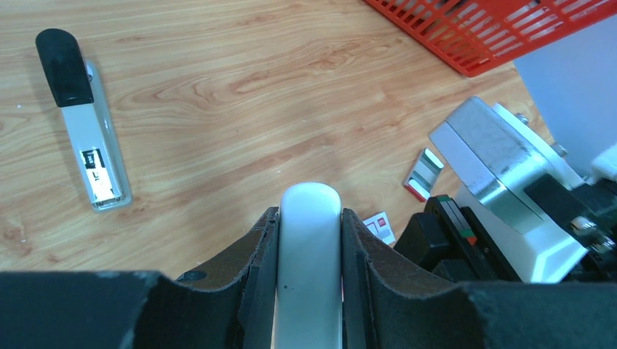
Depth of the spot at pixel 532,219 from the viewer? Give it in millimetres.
Roughly 109 mm from the viewpoint.
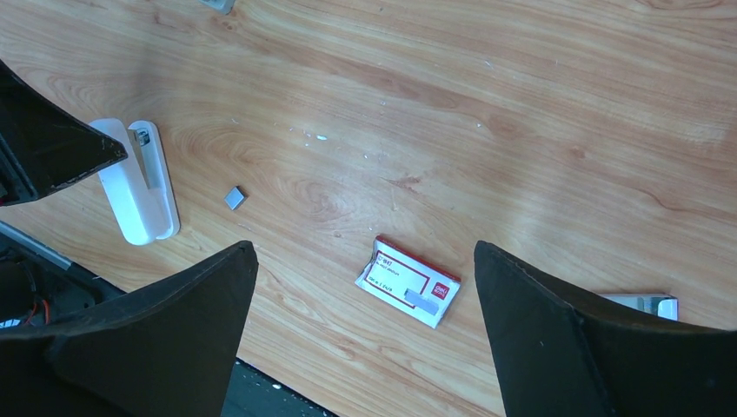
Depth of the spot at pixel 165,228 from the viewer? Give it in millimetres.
Roughly 321 mm from the viewpoint.
